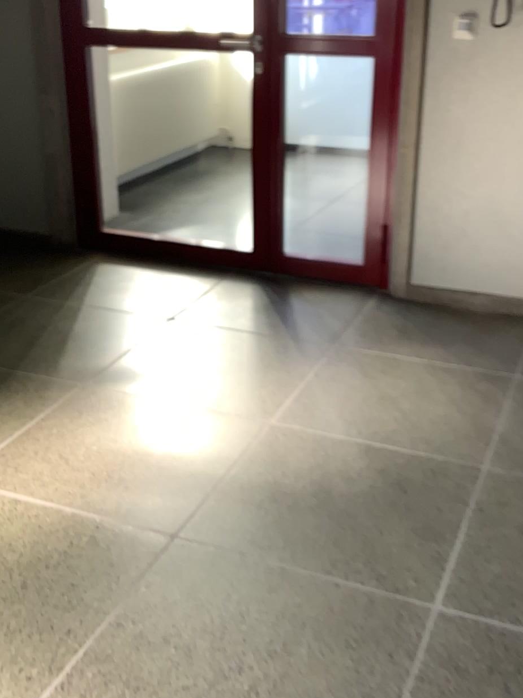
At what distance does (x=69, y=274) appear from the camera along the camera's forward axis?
171 inches

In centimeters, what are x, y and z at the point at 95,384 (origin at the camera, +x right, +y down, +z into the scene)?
(-59, 13, 323)

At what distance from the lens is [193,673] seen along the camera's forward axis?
2.00 metres

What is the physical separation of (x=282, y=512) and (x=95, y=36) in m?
2.78

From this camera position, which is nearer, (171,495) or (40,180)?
(171,495)

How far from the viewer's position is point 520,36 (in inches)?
137

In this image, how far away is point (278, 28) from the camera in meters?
3.93

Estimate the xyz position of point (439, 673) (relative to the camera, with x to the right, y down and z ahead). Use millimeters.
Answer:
(381, 694, 1995)

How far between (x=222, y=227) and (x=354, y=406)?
187 centimetres

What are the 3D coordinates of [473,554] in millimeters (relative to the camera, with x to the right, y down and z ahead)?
(543, 526, 2376)

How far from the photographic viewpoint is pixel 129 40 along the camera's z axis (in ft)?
14.6

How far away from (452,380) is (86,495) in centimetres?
141

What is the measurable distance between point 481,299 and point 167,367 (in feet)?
4.69

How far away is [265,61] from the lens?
399 cm

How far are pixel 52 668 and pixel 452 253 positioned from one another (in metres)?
2.55

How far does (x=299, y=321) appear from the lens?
3.80 m

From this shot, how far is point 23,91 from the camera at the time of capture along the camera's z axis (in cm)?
449

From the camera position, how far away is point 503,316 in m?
3.86

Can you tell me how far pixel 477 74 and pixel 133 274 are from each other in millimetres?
1797
